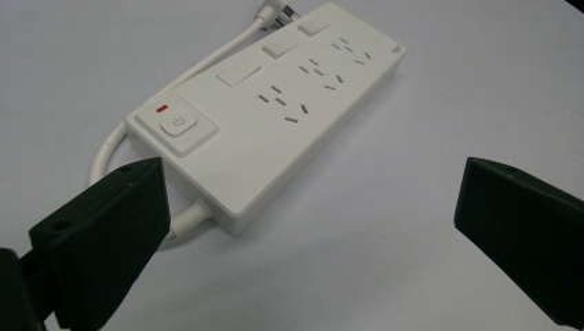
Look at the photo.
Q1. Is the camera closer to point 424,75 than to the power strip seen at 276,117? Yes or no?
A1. no

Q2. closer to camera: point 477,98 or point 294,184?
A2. point 294,184

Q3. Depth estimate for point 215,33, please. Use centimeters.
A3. 25.1 cm

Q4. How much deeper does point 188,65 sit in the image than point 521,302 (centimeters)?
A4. 4.8 cm

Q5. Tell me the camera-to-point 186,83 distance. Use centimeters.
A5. 18.1 cm

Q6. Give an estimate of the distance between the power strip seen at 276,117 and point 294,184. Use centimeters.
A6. 4.2 cm

